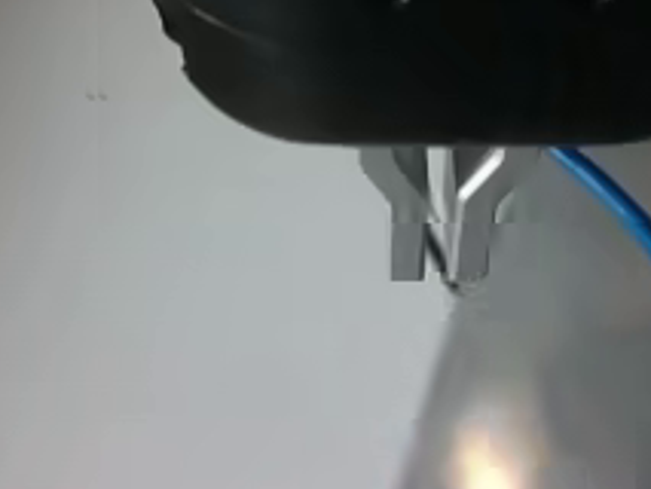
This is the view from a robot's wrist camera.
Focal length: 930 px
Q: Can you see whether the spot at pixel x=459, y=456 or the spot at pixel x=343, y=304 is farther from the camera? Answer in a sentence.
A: Of the spot at pixel x=459, y=456 and the spot at pixel x=343, y=304, the more remote from the camera is the spot at pixel x=343, y=304.
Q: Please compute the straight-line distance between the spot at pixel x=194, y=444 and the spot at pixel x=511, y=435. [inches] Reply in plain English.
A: Straight-line distance, the spot at pixel x=194, y=444 to the spot at pixel x=511, y=435: 3.2 inches.
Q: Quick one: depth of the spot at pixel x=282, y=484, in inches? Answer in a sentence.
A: The camera sees the spot at pixel x=282, y=484 at a depth of 8.5 inches.
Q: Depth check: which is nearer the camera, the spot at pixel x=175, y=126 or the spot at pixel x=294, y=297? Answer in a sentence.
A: Checking the spot at pixel x=175, y=126 against the spot at pixel x=294, y=297, the one with less depth is the spot at pixel x=294, y=297.
